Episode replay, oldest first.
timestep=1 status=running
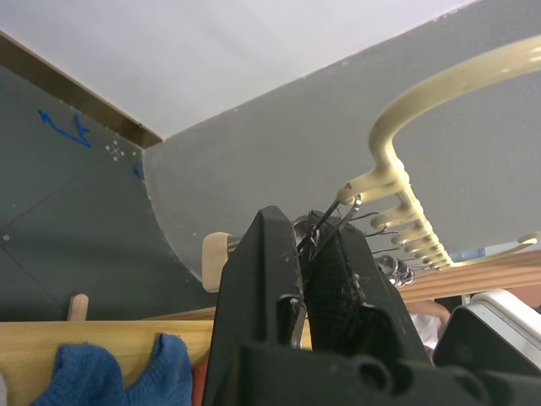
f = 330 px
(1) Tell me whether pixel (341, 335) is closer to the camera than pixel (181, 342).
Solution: Yes.
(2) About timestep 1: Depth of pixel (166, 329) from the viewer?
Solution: 11.5 in.
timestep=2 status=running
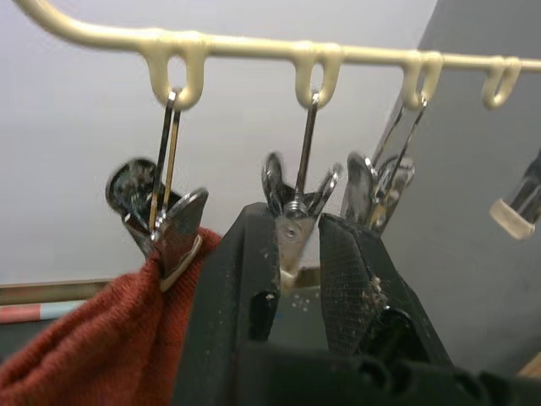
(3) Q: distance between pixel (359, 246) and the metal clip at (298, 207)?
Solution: 1.6 in.
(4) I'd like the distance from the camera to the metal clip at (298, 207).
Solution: 4.5 in.
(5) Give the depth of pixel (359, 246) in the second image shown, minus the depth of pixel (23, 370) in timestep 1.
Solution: -4.7 in.
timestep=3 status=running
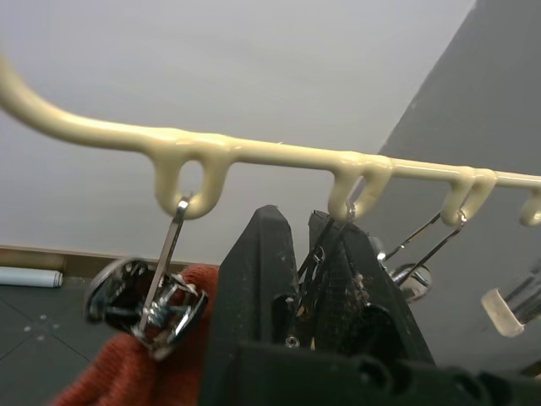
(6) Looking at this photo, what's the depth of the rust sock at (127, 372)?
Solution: 3.4 in.
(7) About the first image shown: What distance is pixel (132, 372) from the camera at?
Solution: 9.7 in.
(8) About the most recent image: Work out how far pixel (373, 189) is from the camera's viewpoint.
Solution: 3.5 in.
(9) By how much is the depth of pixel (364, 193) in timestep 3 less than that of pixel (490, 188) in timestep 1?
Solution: 22.6 in.
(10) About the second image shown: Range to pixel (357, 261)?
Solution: 3.0 in.
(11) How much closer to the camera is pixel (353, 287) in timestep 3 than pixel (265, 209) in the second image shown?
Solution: 0.9 in.
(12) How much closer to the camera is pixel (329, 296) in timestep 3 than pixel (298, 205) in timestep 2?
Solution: 1.5 in.
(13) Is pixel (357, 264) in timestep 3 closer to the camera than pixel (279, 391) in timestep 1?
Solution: No.
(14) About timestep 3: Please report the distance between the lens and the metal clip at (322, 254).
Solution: 3.2 in.
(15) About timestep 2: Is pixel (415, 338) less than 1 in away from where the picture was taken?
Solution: No.
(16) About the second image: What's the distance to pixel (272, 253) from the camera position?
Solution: 2.9 in.
